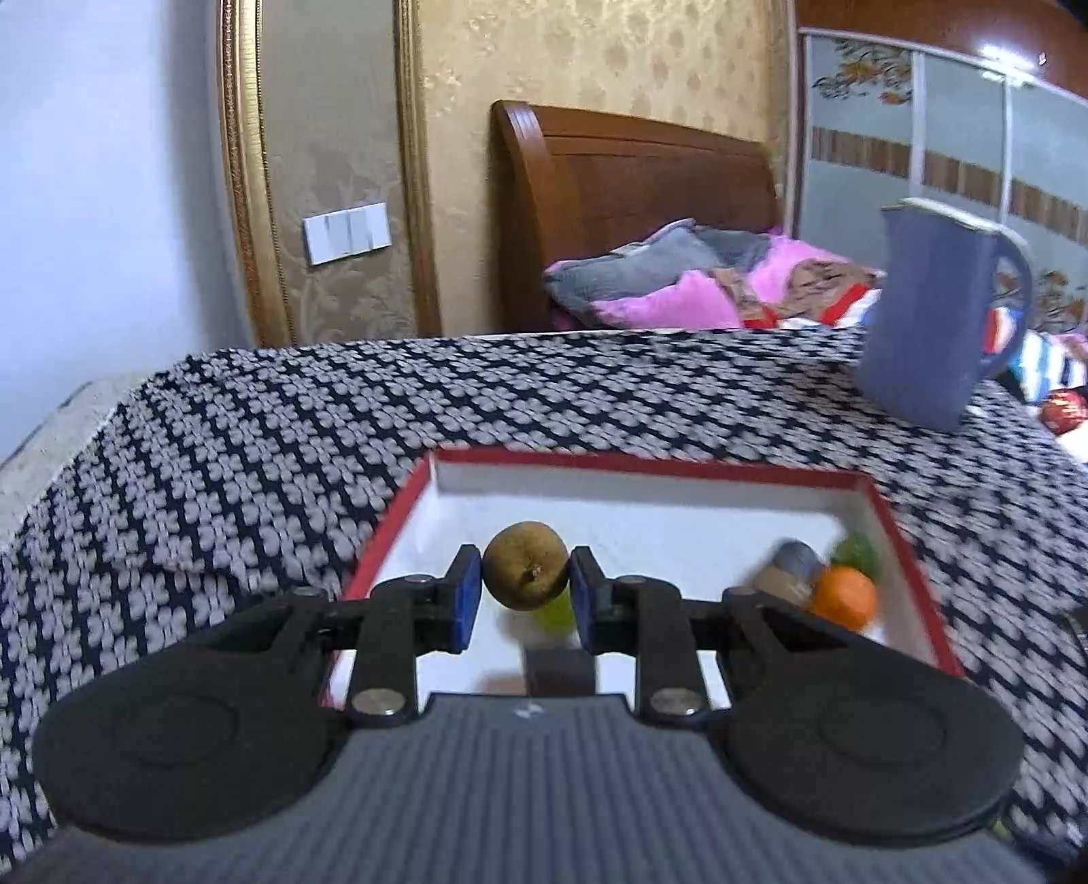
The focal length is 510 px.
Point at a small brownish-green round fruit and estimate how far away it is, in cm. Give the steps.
Position in the image: (527, 553)
Opposite edges: (524, 521), (524, 610)
Size in pixels = 610 - 521 = 89 px
Physical size ≈ 2.5 cm
Distance from the camera = focal length * physical size / size in pixels = 510 * 2.5 / 89 = 14.3 cm
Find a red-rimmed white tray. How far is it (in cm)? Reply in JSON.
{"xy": [697, 526], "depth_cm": 31.8}
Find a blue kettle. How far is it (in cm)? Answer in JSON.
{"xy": [923, 363], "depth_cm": 40.6}
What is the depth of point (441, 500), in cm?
34.2
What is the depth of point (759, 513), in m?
0.324
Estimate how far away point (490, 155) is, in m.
1.082
